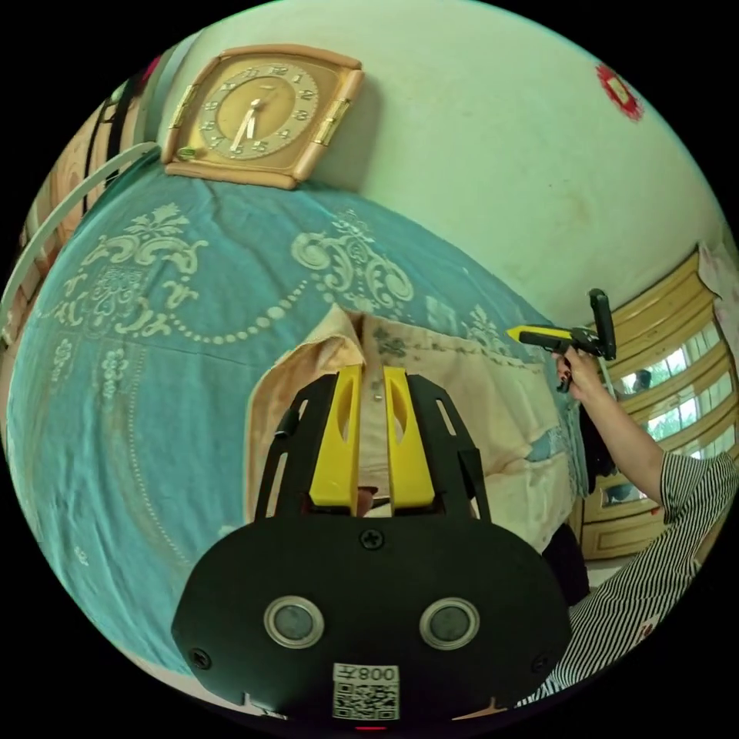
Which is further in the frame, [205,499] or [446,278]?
[446,278]

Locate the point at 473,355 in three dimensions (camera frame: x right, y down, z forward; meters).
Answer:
(0.225, -0.050, 0.455)

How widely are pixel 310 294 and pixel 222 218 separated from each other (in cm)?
24.1

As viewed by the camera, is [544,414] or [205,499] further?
[544,414]

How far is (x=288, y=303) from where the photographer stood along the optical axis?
0.28 meters

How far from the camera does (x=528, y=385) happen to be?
1.924 ft

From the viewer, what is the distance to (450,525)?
1.94 inches

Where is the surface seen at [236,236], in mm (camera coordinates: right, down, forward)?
(-228, -234, 273)

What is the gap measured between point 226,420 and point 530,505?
635 mm

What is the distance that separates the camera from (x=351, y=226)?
420 mm

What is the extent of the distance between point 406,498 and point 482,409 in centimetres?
39.9

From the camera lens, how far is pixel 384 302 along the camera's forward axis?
1.245 feet

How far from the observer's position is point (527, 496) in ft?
1.28

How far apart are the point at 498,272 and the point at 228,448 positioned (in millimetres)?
1108

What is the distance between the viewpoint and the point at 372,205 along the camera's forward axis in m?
0.51

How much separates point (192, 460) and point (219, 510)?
0.185ft

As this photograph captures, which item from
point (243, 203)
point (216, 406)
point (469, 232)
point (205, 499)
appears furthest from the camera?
point (469, 232)

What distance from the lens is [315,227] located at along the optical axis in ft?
1.20

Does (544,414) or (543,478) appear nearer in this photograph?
(543,478)

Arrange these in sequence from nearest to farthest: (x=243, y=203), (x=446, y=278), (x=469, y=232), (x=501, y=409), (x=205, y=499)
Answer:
(x=205, y=499), (x=243, y=203), (x=501, y=409), (x=446, y=278), (x=469, y=232)

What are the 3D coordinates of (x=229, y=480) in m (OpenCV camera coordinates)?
(-0.146, 0.104, 0.175)

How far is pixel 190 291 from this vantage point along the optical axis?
213 millimetres

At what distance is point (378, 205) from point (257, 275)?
476 mm
